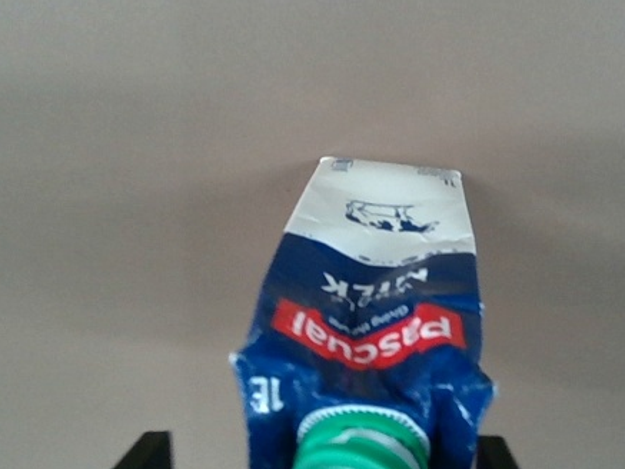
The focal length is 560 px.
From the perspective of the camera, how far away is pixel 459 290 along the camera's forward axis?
0.532 ft

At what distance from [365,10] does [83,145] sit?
168 mm

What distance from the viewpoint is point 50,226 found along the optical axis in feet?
1.109

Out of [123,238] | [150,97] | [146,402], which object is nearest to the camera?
[150,97]

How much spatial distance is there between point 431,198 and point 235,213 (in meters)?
0.119

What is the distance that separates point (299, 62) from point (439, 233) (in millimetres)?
123

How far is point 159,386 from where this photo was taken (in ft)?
1.210

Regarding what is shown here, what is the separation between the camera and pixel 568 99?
0.263 metres

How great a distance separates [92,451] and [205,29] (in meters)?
0.298

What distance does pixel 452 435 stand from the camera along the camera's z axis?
121mm

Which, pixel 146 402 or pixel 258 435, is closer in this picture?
pixel 258 435

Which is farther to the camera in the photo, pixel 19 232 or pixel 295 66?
pixel 19 232

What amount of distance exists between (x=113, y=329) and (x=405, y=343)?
0.266 meters

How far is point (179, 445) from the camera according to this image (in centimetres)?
38.5

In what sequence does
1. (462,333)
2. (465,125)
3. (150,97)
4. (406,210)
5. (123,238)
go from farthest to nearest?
(123,238)
(150,97)
(465,125)
(406,210)
(462,333)

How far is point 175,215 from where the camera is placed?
0.322 meters

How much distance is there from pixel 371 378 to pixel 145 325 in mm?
252

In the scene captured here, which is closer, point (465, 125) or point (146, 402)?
point (465, 125)

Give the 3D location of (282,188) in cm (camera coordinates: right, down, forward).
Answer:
(-1.6, -2.5, 30.5)

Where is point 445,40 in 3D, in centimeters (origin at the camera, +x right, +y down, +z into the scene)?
(6.4, -9.3, 26.4)

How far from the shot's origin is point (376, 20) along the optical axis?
0.873 ft

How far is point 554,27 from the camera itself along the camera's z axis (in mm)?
253

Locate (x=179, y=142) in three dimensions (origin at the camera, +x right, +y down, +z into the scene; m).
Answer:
(-0.070, -0.049, 0.306)
